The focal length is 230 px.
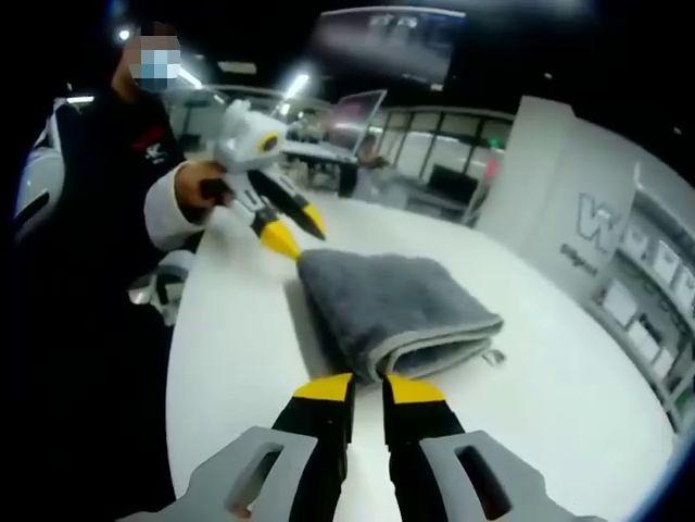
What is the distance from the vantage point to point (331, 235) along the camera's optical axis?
16.27 inches

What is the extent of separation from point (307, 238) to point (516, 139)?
9.886 ft

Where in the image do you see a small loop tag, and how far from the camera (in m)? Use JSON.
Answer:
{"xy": [494, 357], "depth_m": 0.241}

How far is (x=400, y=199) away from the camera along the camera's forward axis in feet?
7.43

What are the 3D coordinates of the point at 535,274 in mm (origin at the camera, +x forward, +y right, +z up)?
(776, 739, -18)

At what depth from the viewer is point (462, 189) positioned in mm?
3051

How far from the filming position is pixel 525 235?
2121 mm

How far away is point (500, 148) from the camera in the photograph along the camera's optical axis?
9.395 feet

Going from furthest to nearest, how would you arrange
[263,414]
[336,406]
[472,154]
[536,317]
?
[472,154] → [536,317] → [263,414] → [336,406]

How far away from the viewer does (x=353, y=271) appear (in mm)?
216

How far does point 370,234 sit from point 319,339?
1.057 ft

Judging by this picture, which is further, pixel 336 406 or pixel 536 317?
pixel 536 317

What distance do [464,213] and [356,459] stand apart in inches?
117.93

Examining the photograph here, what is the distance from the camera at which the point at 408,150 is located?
4.61 meters

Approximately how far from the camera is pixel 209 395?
0.11m

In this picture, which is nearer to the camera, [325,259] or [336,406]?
[336,406]

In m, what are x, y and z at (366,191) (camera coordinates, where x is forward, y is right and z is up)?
(2.570, 0.057, 0.906)

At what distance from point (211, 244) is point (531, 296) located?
71.3cm

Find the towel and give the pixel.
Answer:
(391, 310)
